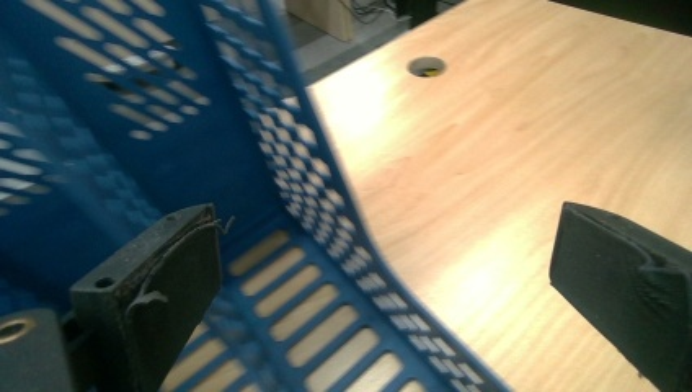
Q: How far off is the organizer located at (164, 123) from whoever took this picture in mm?
A: ~219 millimeters
Q: Tell me the distance from the viewpoint to the point at (611, 330). I need it in mm.
A: ~74 millimeters
Q: Please determine how far apart the organizer located at (164, 123) and the point at (345, 128) are. I need it in mm.
A: ~222 millimeters
Q: For this photo, is the point at (157, 239) or the point at (381, 368) closer to the camera?
A: the point at (157, 239)
Q: Can you measure the point at (381, 368) to the point at (157, 239) in mm?
A: ~215 millimeters
Q: distance from camera to the point at (56, 193) in mm?
A: ~199 millimeters
